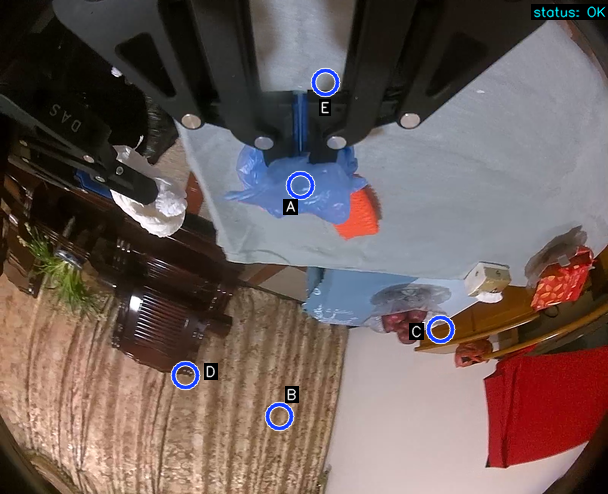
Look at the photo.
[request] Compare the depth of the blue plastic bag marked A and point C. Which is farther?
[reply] point C
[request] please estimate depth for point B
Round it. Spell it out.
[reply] one hundred seventy-seven centimetres
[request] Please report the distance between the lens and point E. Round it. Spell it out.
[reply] twenty centimetres
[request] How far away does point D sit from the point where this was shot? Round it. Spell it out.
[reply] one hundred fifty-one centimetres
